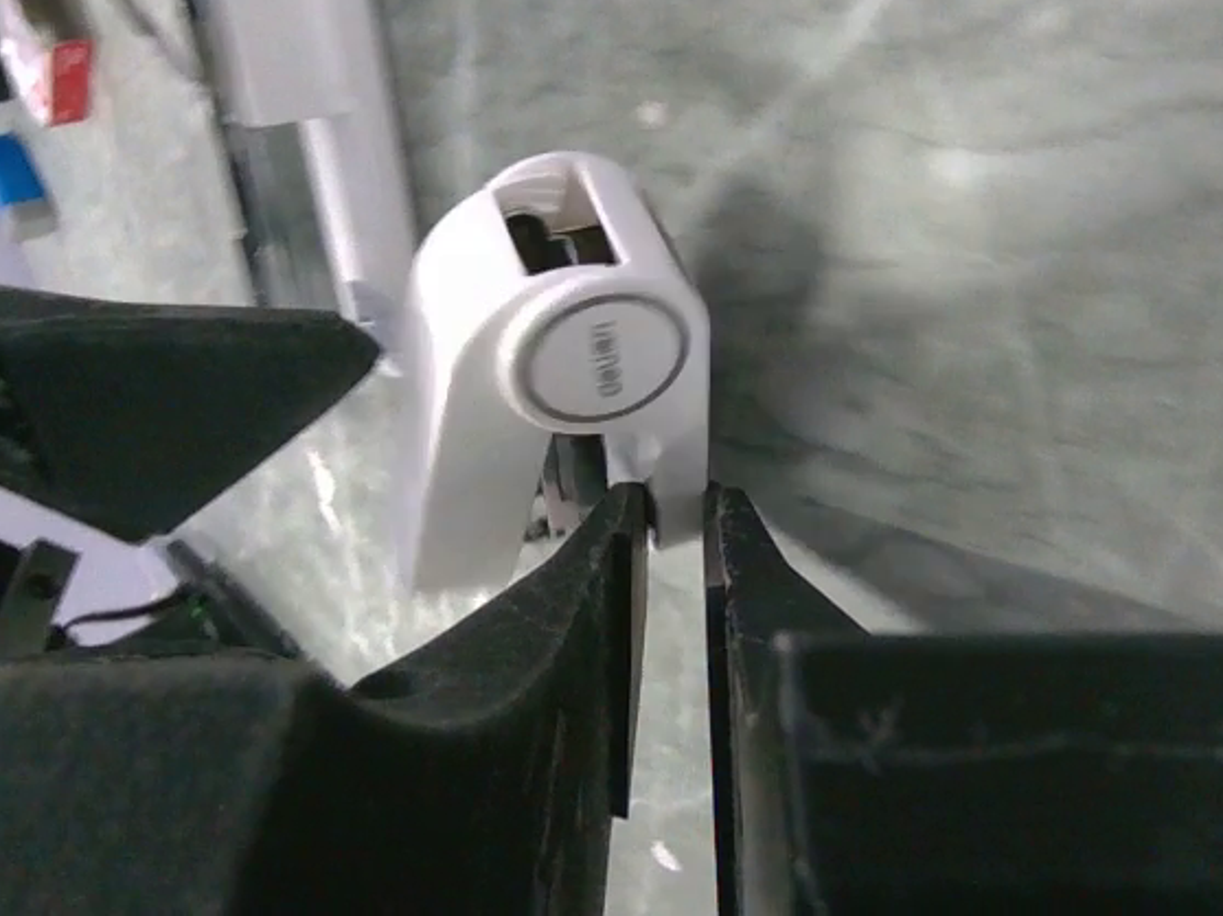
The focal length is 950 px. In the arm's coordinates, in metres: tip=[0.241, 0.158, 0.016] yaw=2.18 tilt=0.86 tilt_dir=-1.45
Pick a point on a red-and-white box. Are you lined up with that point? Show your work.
Red-and-white box: at (40, 18)
Going straight down, the gripper lands at: (734, 476)
Gap right in the image ≈ -0.326 m
Gap up in the image ≈ 0.042 m
Image right, in the arm's axes = (cos(yaw), sin(yaw)) = (cos(2.18), sin(2.18)) = (-0.572, 0.820)
Image up, in the arm's axes = (-sin(yaw), cos(yaw)) = (-0.820, -0.572)
Move = gap right × image right + gap up × image up = -0.326 × (-0.572, 0.820) + 0.042 × (-0.820, -0.572) = (0.152, -0.291) m
Goal = tip + move = (0.241, 0.158) + (0.152, -0.291) = (0.393, -0.133) m
Length of the move = √(0.152² + (-0.291)²) = 0.328 m
Lined up (within 0.02 m)? 0.328 ≥ 0.02, so no
